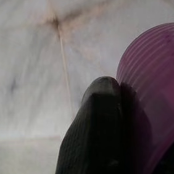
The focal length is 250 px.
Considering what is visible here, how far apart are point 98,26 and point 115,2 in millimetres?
81

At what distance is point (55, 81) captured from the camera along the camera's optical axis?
2.356ft

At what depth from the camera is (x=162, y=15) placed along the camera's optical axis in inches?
25.10

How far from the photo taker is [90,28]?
68.1 centimetres

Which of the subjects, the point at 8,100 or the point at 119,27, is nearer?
the point at 119,27

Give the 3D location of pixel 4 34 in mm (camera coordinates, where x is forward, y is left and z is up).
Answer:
(758, 248, 158)

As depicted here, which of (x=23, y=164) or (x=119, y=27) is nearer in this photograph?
(x=119, y=27)

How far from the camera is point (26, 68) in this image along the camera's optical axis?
73.9 cm

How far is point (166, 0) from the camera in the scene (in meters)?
0.632

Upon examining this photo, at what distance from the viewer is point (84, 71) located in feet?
2.278

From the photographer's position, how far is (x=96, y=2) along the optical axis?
2.204 feet

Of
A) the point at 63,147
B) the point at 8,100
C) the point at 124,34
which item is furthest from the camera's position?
the point at 8,100

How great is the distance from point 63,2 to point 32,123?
1.178 ft

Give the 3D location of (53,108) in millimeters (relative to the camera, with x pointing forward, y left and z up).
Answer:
(726, 95, -61)

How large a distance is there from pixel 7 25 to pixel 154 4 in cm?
43.7

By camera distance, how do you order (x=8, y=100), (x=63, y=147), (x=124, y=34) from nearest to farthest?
(x=63, y=147)
(x=124, y=34)
(x=8, y=100)

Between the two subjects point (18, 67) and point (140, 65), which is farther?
point (18, 67)

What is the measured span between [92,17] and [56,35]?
0.375 ft

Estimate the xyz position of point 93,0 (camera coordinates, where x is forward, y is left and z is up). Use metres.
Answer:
(0.674, -0.018, 0.238)

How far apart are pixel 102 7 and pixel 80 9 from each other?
0.206ft

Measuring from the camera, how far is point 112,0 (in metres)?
0.662

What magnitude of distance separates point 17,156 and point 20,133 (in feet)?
0.236

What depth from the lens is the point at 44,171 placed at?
753mm
